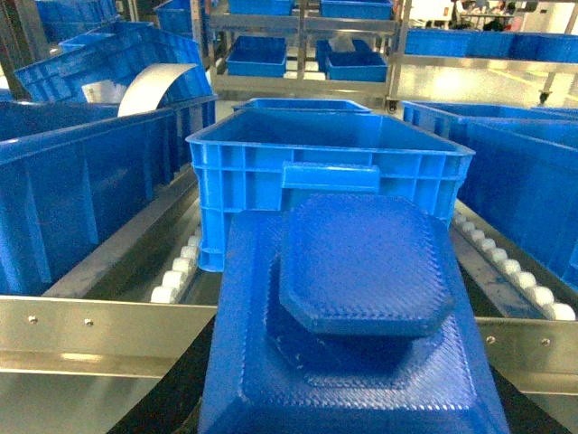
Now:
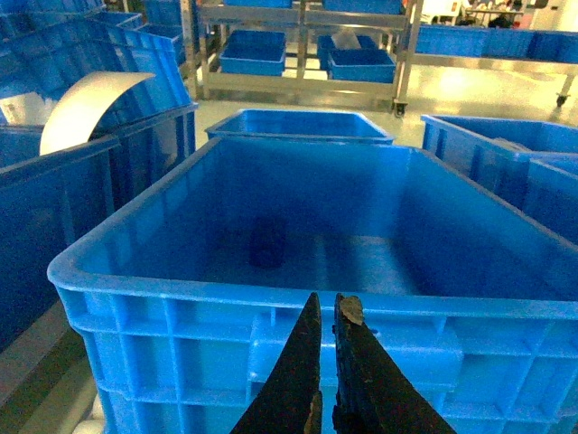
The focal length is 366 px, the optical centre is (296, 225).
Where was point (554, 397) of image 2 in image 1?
[431, 205]
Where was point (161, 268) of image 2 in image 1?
hidden
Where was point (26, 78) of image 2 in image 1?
[104, 69]
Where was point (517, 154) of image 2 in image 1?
[460, 118]
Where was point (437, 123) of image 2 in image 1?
[412, 105]
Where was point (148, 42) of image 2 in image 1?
[182, 44]
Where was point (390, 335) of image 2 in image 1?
[346, 165]
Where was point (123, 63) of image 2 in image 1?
[169, 59]
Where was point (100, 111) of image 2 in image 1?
[163, 89]
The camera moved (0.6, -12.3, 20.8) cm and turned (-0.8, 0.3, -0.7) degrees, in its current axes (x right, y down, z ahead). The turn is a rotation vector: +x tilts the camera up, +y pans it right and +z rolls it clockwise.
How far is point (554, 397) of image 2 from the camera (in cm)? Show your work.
Same point in image 1: (431, 205)
Lens distortion: small
With the camera's turn undone = (431, 205) rotated by (0.8, -0.3, 0.7) degrees = (429, 202)
Disparity in y = 202 - 397 = -195 px
Pixels from centre = 202 - 225 = -23 px
Depth = (focal length * move down - pixels from centre * move ahead) / disparity = (366 * (-12.3) - (-23) * 20.8) / (-195) = (-4501.8 - (-478.4)) / (-195) = -4023.4 / (-195) = 20.6 cm
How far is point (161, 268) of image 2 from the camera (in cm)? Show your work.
Same point in image 1: hidden, so can't triangulate
Depth by eye: about 31.0 cm
